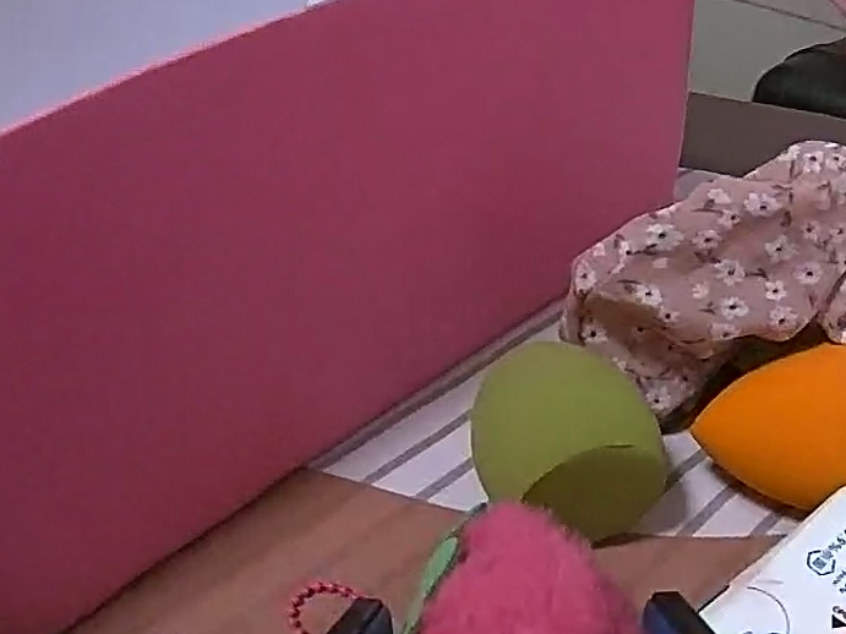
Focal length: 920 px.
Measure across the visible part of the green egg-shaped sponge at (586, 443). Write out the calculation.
True size ~ 4.6 cm
Endpoints: (474, 401), (668, 475)
Size in the image = sqrt((668 - 474)**2 + (475 - 401)**2) = 208 px
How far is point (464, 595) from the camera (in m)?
0.141
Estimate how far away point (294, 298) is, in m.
0.190
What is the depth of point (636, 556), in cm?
20.2
